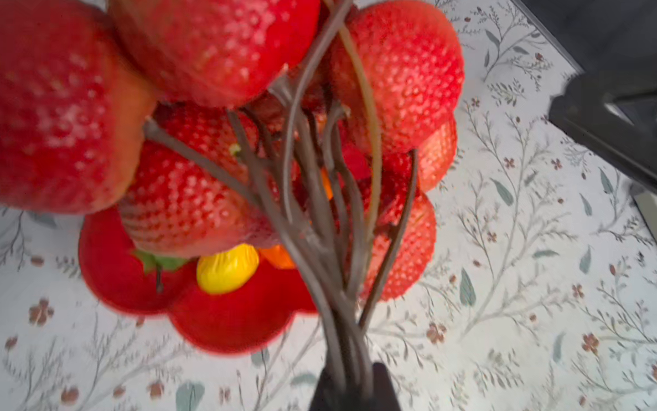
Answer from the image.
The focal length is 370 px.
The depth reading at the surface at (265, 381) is 31.0 centimetres.
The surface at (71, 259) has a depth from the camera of 30.9 centimetres.
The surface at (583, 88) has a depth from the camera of 12.9 centimetres.
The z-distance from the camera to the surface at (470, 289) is 35.8 centimetres.
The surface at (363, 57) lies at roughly 8.7 centimetres from the camera.
